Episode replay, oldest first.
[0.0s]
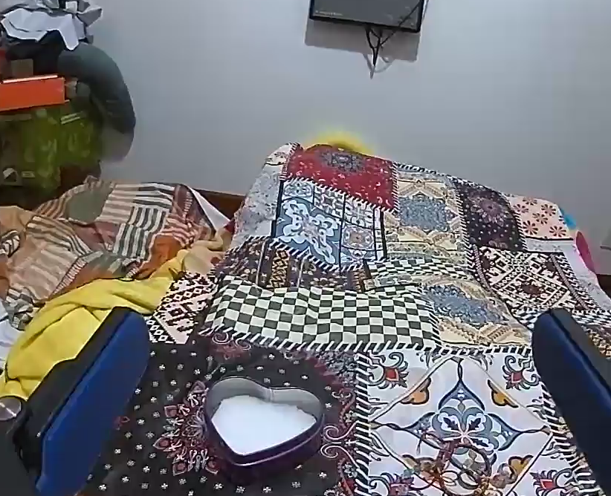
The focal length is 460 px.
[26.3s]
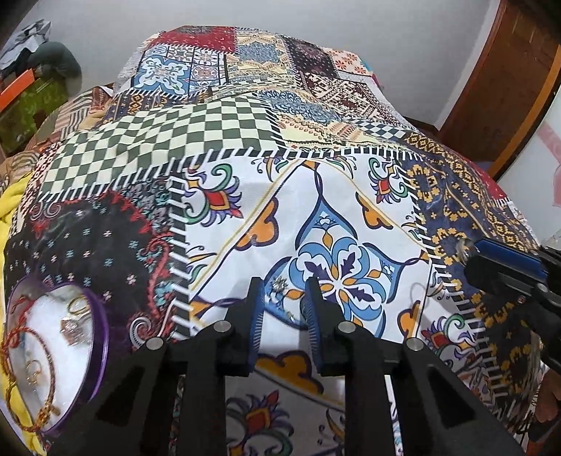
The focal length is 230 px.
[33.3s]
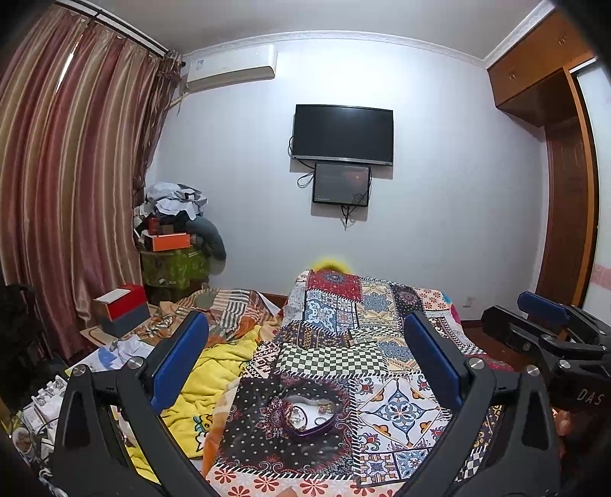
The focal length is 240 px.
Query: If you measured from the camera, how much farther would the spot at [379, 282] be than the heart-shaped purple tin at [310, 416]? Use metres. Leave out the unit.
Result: 0.73
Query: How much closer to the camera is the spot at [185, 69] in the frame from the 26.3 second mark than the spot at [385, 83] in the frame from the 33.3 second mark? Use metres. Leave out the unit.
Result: 1.09
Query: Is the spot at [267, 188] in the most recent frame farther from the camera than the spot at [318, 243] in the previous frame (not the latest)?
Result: yes
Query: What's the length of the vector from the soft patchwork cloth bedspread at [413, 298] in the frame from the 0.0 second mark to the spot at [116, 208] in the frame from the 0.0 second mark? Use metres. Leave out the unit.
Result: 0.88
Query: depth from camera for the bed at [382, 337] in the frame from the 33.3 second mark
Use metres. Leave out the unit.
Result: 0.68
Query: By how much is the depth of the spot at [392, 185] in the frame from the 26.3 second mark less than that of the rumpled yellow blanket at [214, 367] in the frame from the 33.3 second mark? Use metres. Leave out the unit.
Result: 0.33
